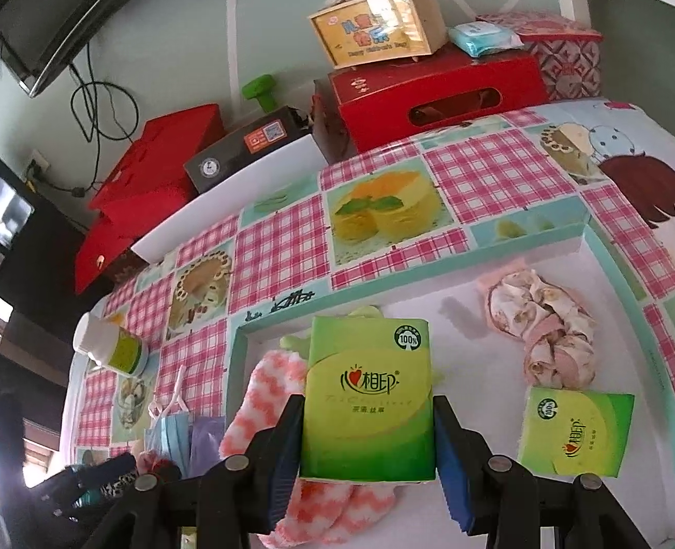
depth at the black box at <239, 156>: 43.5 cm
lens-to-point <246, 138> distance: 42.4 cm
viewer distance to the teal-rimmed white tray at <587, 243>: 17.7 cm
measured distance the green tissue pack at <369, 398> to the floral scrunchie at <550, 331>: 12.4 cm
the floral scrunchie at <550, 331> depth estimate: 15.2 cm
